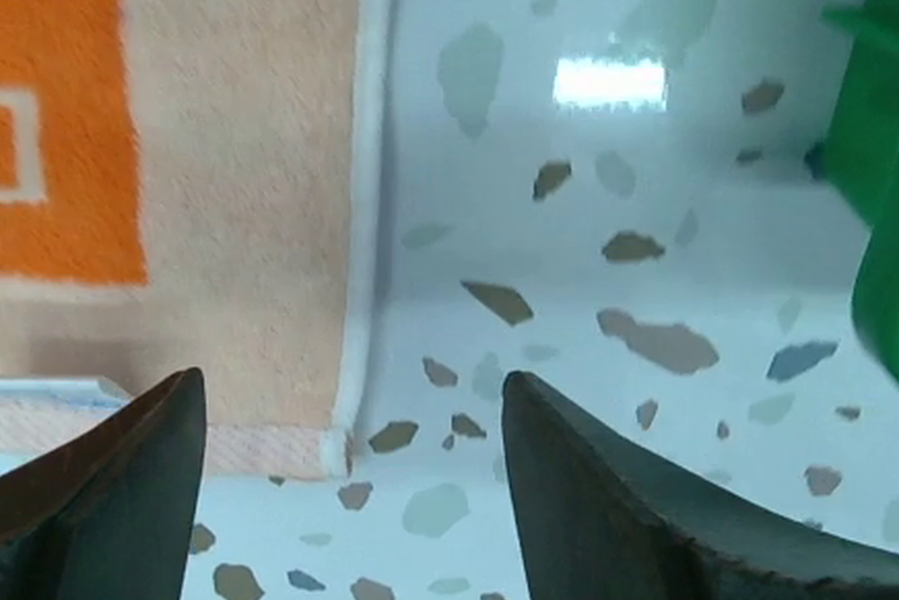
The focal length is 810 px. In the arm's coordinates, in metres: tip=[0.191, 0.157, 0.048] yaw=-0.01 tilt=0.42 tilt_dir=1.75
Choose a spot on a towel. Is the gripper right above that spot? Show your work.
Towel: at (21, 60)
Spot straight below the gripper: (370, 287)
Error right in the image ≈ -0.073 m
Error up in the image ≈ 0.052 m
Image right, in the arm's axes = (cos(yaw), sin(yaw)) = (cos(-0.01), sin(-0.01)) = (1.000, -0.010)
Image up, in the arm's axes = (-sin(yaw), cos(yaw)) = (0.010, 1.000)
Move = error right * image right + error up * image up = -0.073 * (1.000, -0.010) + 0.052 * (0.010, 1.000) = (-0.072, 0.053) m
Goal = tip + move = (0.191, 0.157) + (-0.072, 0.053) = (0.119, 0.210) m
Distance to move = sqrt((-0.072)^2 + 0.053^2) = 0.089 m
Lined up (within 0.02 m)? 0.089 >= 0.02, so no
